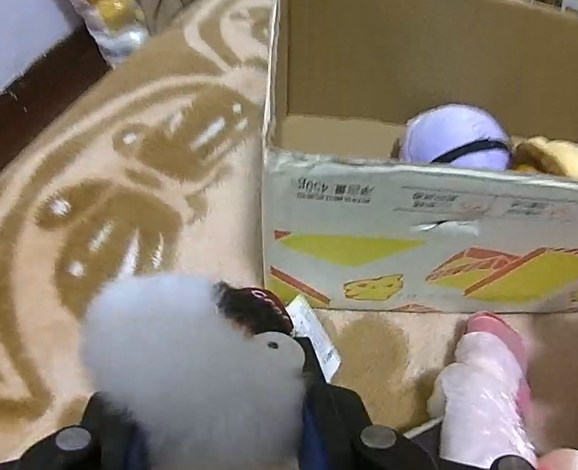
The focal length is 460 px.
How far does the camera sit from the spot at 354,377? 212 mm
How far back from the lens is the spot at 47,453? 66 mm
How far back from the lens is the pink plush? 173 mm
